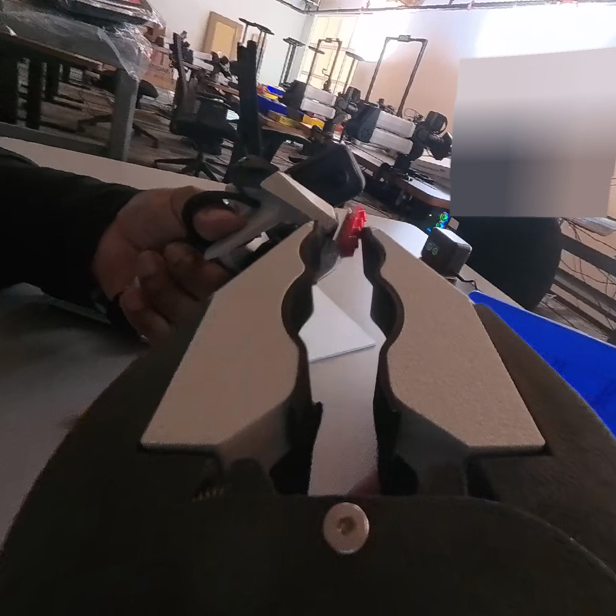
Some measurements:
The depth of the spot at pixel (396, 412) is 7 cm.
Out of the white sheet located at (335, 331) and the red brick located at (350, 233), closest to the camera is the red brick.
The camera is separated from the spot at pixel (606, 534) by 5 cm.
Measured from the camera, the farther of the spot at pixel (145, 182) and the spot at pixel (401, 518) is the spot at pixel (145, 182).
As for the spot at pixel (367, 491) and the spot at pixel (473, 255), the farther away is the spot at pixel (473, 255).
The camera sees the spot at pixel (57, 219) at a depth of 27 cm.
